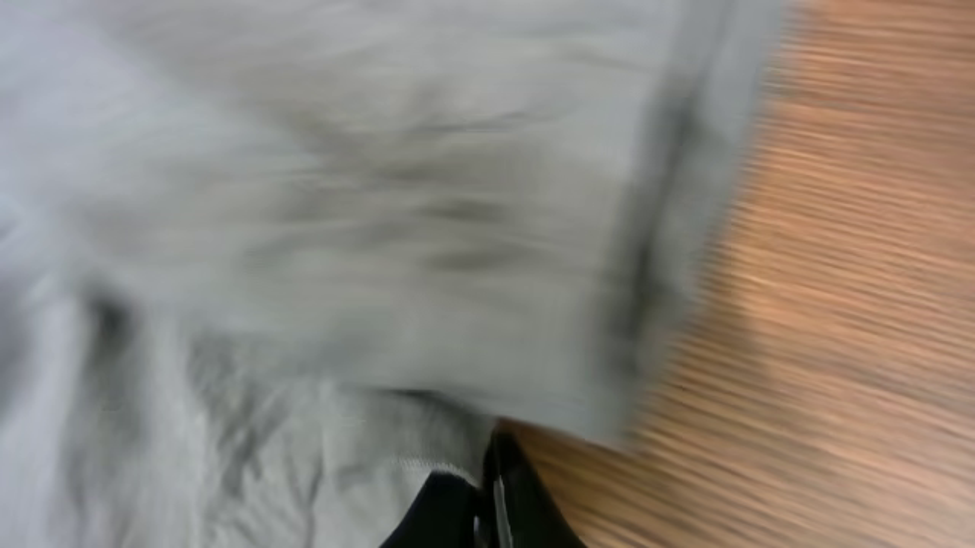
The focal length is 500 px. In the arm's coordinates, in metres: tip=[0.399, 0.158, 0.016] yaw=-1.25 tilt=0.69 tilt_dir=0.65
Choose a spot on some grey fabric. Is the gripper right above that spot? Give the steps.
Grey fabric: at (381, 197)
Spot straight below the gripper: (511, 439)
Error right in the image ≈ -0.039 m
Error up in the image ≈ 0.066 m
Image right, in the arm's axes = (cos(yaw), sin(yaw)) = (cos(-1.25), sin(-1.25)) = (0.315, -0.949)
Image up, in the arm's axes = (-sin(yaw), cos(yaw)) = (0.949, 0.315)
Move = error right × image right + error up × image up = -0.039 × (0.315, -0.949) + 0.066 × (0.949, 0.315) = (0.050, 0.058) m
Goal = tip + move = (0.399, 0.158) + (0.050, 0.058) = (0.449, 0.216) m
Length of the move = √(0.050² + 0.058²) = 0.077 m
Lined up (within 0.02 m)? 0.077 ≥ 0.02, so no
